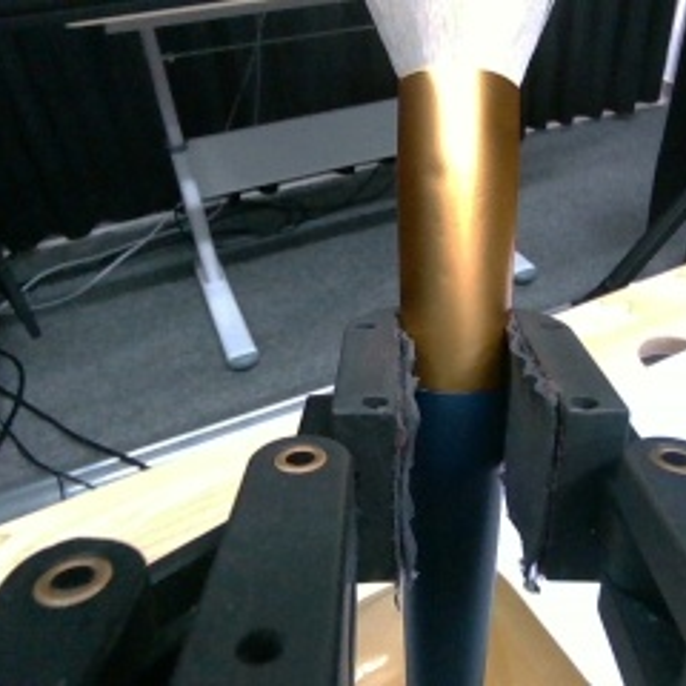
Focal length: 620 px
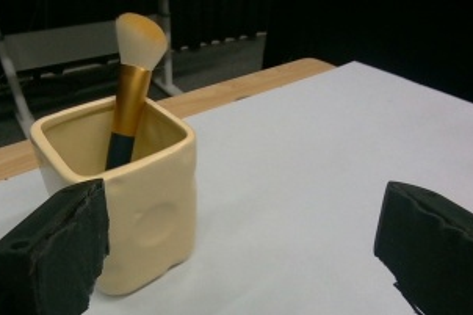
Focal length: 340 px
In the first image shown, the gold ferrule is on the right.
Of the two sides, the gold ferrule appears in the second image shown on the left.
